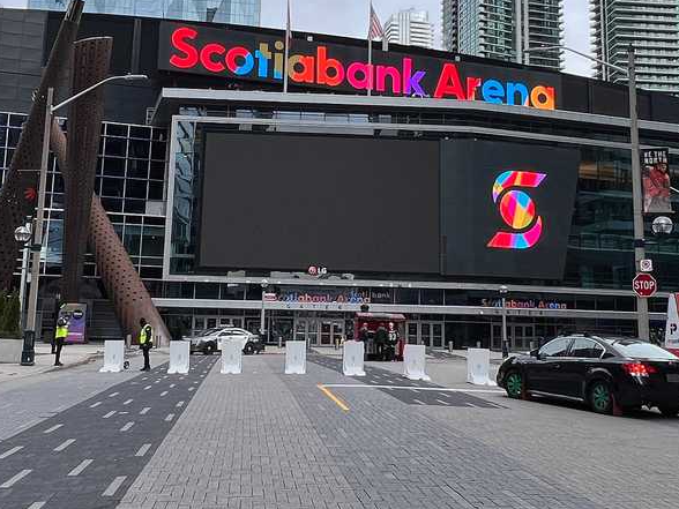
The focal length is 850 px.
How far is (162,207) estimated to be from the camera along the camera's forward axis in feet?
236

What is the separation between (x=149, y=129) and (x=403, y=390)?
56.8 meters

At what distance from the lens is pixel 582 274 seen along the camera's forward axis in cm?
7431

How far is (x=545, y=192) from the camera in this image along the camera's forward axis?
7194 cm

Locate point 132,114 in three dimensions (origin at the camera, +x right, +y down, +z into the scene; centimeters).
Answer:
(-1878, -1268, 7574)

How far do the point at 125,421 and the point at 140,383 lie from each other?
933 cm

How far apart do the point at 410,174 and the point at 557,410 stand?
52.8m

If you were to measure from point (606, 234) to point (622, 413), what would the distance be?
61.3m

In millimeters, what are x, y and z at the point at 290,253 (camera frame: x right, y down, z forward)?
(-3934, -160, 67839)

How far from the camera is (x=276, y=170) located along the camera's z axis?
6796 cm

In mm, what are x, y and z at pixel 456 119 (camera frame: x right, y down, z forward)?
(10242, -11851, 73304)

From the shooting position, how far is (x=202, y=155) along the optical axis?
68.0 metres

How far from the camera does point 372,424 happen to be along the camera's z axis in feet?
47.1

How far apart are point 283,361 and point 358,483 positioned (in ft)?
104

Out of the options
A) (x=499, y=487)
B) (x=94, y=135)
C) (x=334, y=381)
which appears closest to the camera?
(x=499, y=487)

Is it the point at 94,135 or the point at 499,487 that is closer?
the point at 499,487

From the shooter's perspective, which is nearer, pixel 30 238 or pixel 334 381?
pixel 334 381

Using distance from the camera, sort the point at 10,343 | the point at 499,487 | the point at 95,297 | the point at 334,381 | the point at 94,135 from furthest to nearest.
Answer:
the point at 95,297 > the point at 94,135 > the point at 10,343 > the point at 334,381 > the point at 499,487

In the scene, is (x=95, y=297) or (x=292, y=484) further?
(x=95, y=297)

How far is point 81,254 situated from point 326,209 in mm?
27502

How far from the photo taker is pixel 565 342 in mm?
18923

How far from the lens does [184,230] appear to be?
68459 mm

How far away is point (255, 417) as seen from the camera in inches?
604
